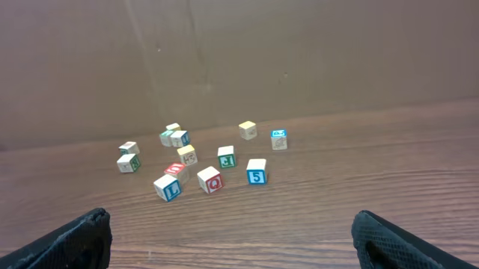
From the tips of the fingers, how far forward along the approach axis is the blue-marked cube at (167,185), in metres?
~0.254 metres
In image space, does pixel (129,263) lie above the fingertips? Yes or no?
no
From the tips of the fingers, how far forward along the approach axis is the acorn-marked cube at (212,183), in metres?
~0.258 metres
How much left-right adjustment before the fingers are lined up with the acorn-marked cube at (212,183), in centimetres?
left by 4.3 centimetres
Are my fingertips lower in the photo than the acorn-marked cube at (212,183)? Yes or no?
yes
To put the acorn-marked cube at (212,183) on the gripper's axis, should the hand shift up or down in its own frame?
down
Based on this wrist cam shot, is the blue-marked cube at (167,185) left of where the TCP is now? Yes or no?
yes
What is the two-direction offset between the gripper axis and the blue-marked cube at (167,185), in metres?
left by 0.117 metres, down by 0.173 metres
